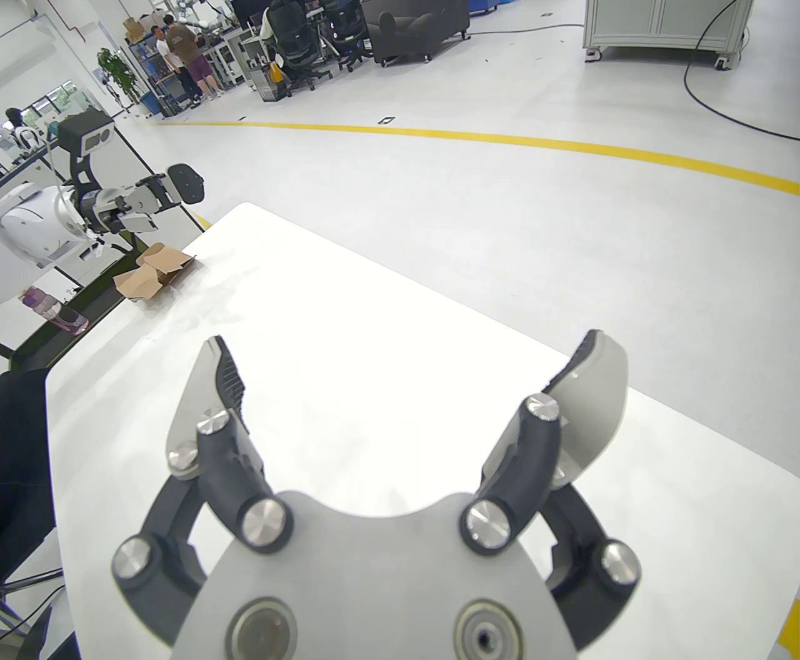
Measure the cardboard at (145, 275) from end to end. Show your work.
True size ≈ 13.3 cm
Opposite edges: (123, 295), (177, 250)
Size in the image = √((177 - 123)² + (295 - 250)²) = 70 px
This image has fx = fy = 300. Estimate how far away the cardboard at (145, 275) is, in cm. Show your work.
Distance = focal length · true size / size in the image = 300 · 13.3 / 70 = 57.0 cm
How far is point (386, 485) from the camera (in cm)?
28.6
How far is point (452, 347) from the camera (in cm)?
35.1
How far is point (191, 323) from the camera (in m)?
0.516
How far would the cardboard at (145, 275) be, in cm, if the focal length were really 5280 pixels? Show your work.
Distance = focal length · true size / size in the image = 5280 · 13.3 / 70 = 1003.2 cm
